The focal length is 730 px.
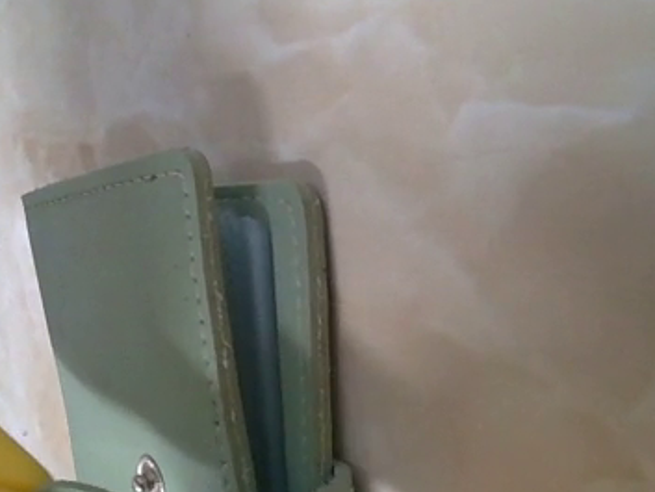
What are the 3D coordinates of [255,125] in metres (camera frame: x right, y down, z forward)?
(-0.011, -0.018, 0.113)

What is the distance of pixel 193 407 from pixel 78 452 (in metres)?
0.054

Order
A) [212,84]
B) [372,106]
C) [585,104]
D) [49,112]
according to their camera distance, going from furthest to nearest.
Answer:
[49,112]
[212,84]
[372,106]
[585,104]

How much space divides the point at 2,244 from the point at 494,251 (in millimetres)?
185

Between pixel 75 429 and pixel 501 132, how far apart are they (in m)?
0.110

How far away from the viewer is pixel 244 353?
4.26 inches

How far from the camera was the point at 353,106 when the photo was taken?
0.313ft

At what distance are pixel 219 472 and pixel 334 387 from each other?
21 millimetres

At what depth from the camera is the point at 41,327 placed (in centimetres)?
20.7

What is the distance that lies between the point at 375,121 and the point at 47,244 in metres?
0.079

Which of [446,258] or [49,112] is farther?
[49,112]

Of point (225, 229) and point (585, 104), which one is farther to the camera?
point (225, 229)

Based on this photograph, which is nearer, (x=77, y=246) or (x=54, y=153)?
(x=77, y=246)

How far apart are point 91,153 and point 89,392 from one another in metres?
0.054

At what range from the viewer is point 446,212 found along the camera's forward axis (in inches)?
3.38

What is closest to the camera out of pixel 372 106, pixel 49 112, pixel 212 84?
pixel 372 106

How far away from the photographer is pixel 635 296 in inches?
2.71

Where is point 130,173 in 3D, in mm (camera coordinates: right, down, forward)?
(-30, -11, 112)

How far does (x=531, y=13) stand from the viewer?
2.91 inches

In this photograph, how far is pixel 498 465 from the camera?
85mm

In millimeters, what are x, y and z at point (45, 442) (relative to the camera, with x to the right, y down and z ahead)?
(-88, 61, 223)

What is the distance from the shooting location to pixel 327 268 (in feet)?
0.343

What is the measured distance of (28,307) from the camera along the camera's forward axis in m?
0.213
